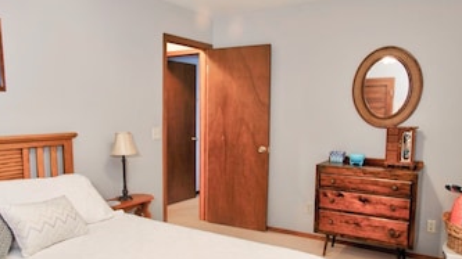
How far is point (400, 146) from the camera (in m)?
3.264
